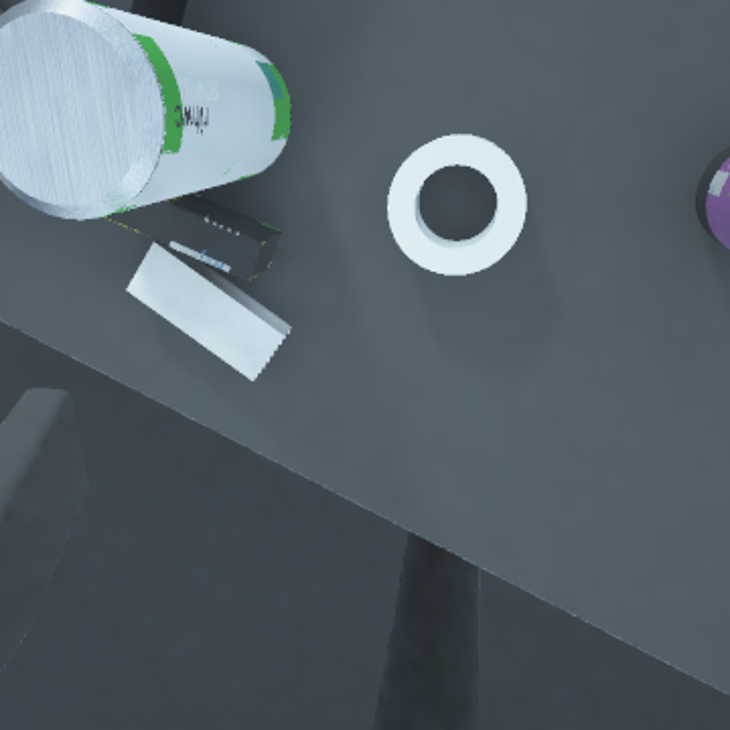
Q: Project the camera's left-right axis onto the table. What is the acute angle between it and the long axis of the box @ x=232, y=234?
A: 22 degrees
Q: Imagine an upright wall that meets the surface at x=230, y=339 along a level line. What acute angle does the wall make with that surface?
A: 90 degrees
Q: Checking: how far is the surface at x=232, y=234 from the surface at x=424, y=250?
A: 0.08 m
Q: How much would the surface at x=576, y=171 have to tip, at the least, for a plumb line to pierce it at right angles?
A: 0 degrees
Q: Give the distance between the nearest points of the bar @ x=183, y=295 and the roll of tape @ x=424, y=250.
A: 0.06 m
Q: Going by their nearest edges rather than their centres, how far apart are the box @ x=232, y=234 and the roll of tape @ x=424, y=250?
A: 0.05 m
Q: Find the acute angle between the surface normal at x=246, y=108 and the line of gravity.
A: 90 degrees
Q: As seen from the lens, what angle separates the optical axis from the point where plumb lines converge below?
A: 21 degrees
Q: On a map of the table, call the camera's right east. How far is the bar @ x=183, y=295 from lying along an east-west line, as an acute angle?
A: 35 degrees
